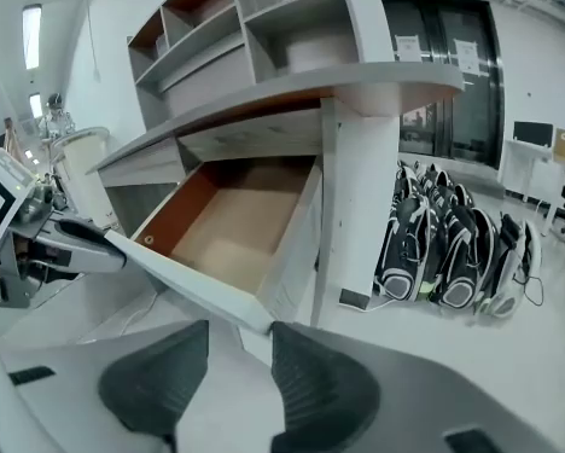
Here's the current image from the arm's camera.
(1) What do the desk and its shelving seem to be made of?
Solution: They seem to be made of wood or wood-based board.
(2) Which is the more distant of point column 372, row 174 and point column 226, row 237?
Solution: point column 372, row 174
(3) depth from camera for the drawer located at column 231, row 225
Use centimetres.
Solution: 23.1 centimeters
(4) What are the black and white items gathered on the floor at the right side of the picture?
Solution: Bags or packs
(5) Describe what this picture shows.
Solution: A robot gripper is in front of a desk with an open, empty drawer in a bright room, with other robotic equipment on the left and black and white items on the floor to the right.
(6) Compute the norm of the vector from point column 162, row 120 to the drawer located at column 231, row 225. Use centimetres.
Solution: 85.3 centimeters
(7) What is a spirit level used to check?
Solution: It is used to check whether a surface is perfectly horizontal or vertical.
